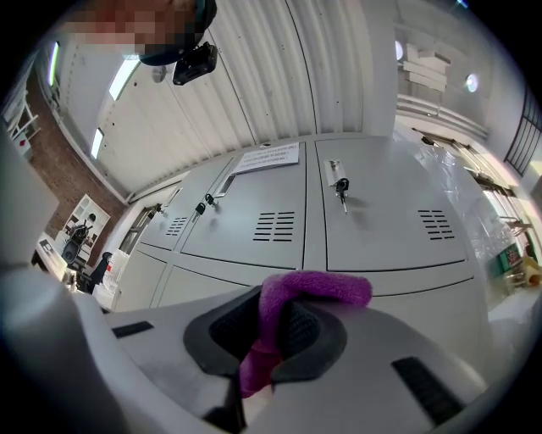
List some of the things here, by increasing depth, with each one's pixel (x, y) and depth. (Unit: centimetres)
- key: [341, 186], 19.2 cm
- grey metal locker: [182, 285], 19.4 cm
- grey metal locker: [259, 219], 23.8 cm
- key: [200, 208], 26.6 cm
- grey metal locker: [164, 230], 32.3 cm
- white paper sign: [269, 158], 38.2 cm

